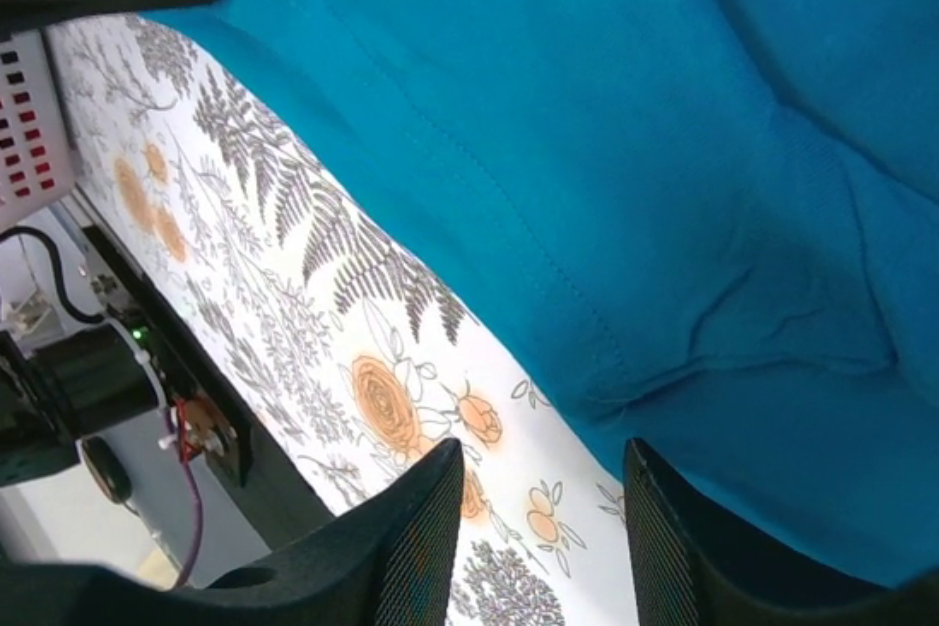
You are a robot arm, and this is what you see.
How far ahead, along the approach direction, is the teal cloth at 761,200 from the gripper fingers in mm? ~7 millimetres.
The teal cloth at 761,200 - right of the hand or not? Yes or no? Yes.
